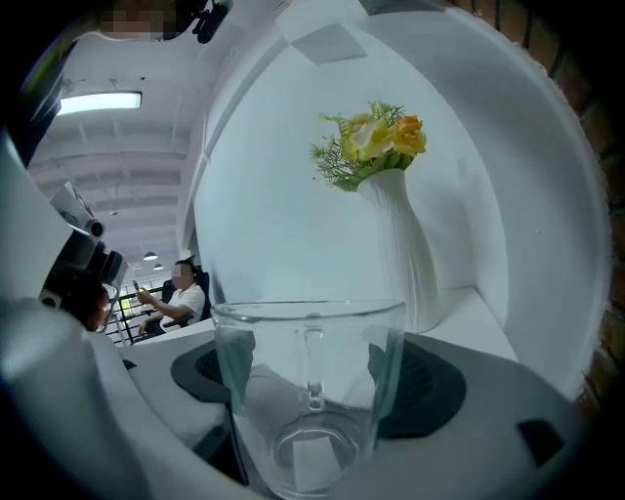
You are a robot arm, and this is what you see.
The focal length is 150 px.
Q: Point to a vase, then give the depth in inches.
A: <405, 243>, 7 in
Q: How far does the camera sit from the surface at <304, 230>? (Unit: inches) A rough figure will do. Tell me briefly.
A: Around 19 in.
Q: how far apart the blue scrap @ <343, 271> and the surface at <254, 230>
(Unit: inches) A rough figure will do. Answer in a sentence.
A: I can't answer that: there isn't a blue scrap in the photo.
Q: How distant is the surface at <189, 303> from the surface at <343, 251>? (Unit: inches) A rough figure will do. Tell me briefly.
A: Roughly 50 in in a straight line.
